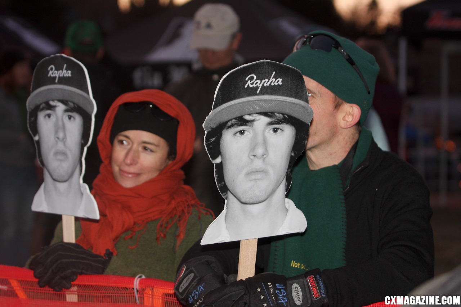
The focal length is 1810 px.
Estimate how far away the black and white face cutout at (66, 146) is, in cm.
400.6
